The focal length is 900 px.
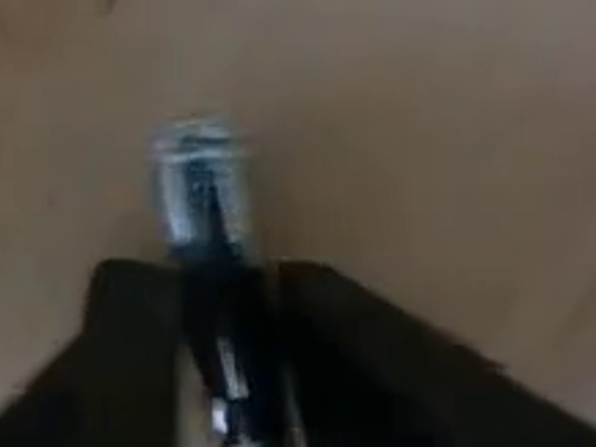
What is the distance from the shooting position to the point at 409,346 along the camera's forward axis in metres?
0.083

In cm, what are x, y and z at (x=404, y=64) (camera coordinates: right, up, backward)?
(1.0, 1.5, -8.6)

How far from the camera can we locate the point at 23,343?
0.089 meters

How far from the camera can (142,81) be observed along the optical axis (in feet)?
0.270

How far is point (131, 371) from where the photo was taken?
7.5 cm

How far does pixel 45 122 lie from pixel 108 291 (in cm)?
1.9

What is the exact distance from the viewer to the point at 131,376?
0.074 m

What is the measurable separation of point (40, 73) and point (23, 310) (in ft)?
0.080

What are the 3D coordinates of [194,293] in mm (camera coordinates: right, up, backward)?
(-10, -7, -87)

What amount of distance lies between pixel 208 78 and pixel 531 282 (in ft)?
0.126

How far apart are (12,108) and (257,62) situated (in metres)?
0.024

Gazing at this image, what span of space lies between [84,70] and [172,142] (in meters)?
0.011

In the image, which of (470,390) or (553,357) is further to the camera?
(553,357)

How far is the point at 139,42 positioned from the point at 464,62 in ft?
0.101

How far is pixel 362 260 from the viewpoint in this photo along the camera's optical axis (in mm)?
91

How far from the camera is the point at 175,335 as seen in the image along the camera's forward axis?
3.28 inches

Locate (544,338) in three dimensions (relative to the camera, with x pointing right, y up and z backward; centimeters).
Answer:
(2.4, -1.1, -9.7)

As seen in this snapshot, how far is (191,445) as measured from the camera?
9.3 centimetres

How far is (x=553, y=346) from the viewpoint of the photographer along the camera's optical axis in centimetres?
9.7
